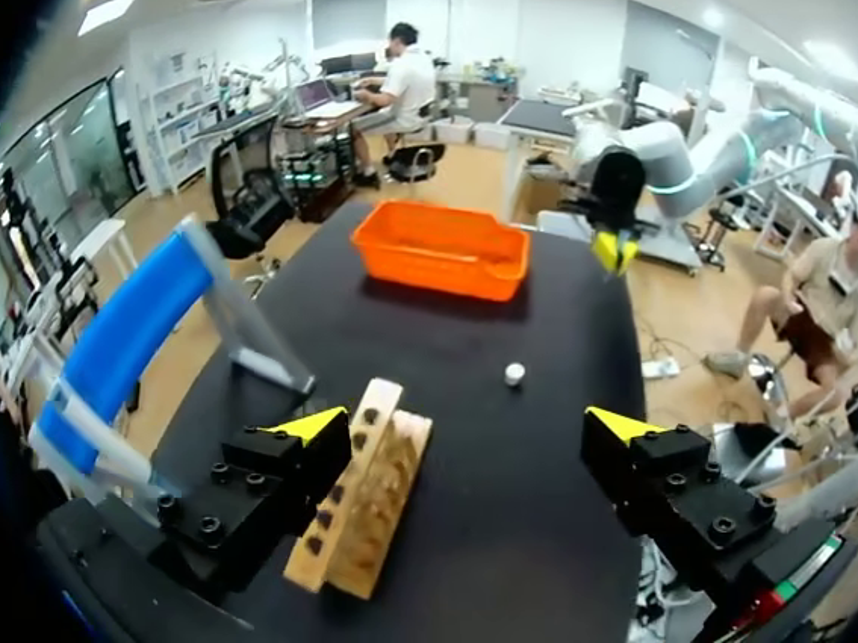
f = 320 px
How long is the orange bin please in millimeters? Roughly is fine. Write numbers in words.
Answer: Three hundred twenty-four millimetres.
